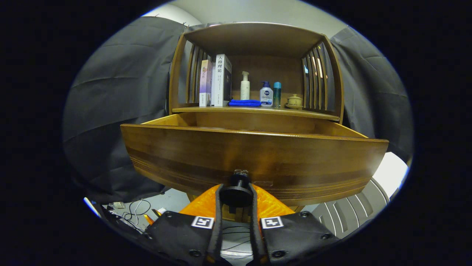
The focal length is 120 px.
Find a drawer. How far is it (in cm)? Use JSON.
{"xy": [308, 159], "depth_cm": 13.4}
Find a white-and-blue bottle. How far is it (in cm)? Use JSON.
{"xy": [266, 92], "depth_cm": 49.4}
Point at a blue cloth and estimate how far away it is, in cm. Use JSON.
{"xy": [236, 102], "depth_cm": 48.1}
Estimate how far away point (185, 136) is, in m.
0.14
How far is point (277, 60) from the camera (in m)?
0.52
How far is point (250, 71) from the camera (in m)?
0.56
